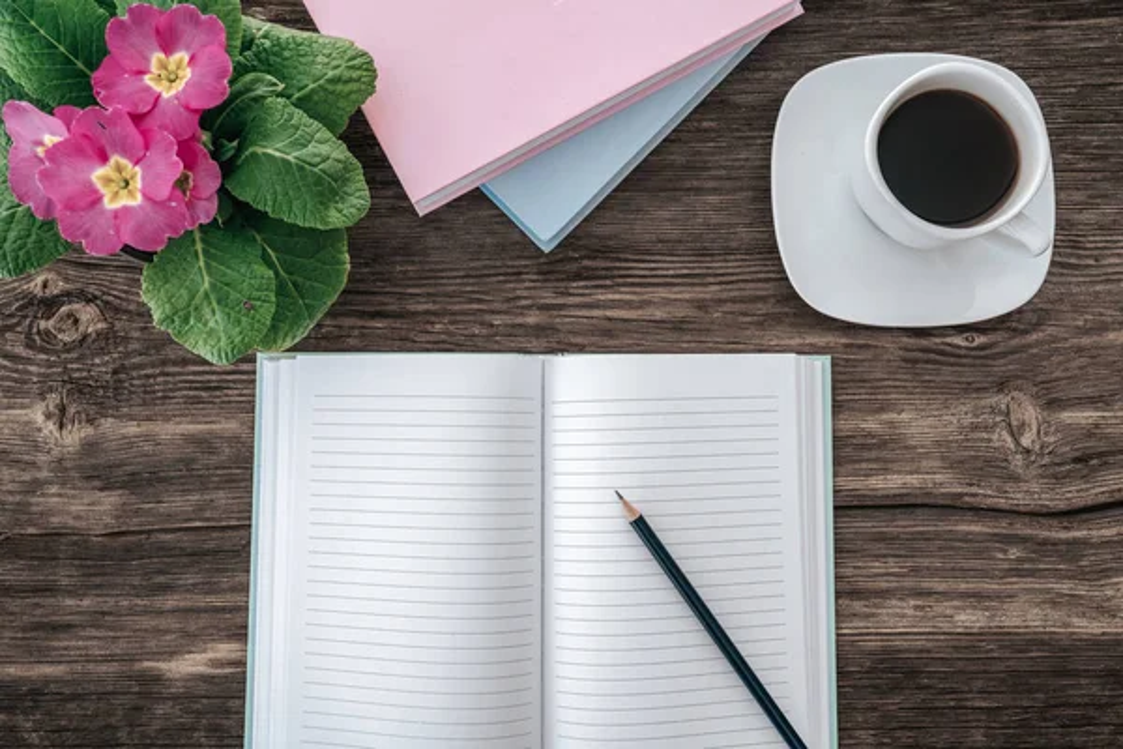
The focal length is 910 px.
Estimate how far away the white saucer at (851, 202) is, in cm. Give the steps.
Edges: (770, 190), (1055, 190)
Real size ~ 20.3 cm
Apparent size = 1055 - 770 = 285 px
Distance = focal length * real size / apparent size = 910 * 20.3 / 285 = 64.8 cm
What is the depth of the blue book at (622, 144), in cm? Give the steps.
Edges: (484, 193), (761, 39)
Real size ~ 22.7 cm
Apparent size = sqrt((761 - 484)**2 + (193 - 39)**2) = 317 px
Distance = focal length * real size / apparent size = 910 * 22.7 / 317 = 65.2 cm
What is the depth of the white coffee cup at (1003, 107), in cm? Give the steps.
Edges: (857, 168), (1049, 168)
Real size ~ 12.5 cm
Apparent size = 1049 - 857 = 192 px
Distance = focal length * real size / apparent size = 910 * 12.5 / 192 = 59.2 cm
